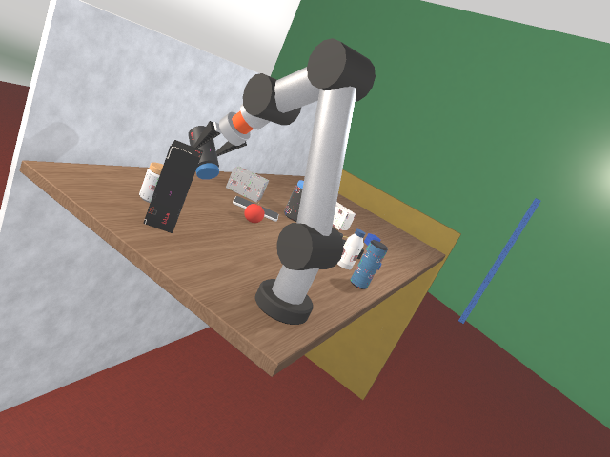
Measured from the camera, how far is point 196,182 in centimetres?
148.8

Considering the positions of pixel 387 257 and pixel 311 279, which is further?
pixel 387 257

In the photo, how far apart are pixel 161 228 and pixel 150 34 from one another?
20.85 inches

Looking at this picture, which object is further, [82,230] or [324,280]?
[82,230]

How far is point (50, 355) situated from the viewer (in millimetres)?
1495

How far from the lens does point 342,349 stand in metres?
2.355

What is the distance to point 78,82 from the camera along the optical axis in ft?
3.578

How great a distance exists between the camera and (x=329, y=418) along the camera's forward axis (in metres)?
2.084

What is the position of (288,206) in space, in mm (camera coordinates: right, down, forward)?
(-57, -77, 1556)

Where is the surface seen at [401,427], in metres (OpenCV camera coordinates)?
(0.482, 0.995, 2.250)

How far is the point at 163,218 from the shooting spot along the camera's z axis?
104.5 cm

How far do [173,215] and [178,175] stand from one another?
0.318ft

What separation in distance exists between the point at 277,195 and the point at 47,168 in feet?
2.781

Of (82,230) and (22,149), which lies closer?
(22,149)

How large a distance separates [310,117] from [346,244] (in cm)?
93.0

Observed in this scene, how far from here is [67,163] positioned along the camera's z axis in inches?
46.24

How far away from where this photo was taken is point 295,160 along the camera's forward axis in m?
2.172
